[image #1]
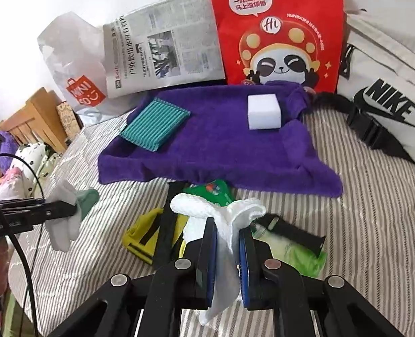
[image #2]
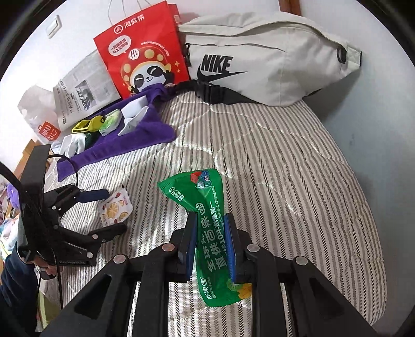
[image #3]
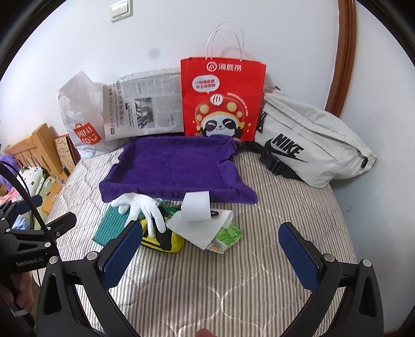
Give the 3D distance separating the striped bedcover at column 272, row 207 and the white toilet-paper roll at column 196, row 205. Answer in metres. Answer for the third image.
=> 0.188
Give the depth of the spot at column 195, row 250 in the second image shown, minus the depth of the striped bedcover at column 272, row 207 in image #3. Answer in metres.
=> -0.250
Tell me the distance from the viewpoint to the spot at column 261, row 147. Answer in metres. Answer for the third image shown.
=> 0.475
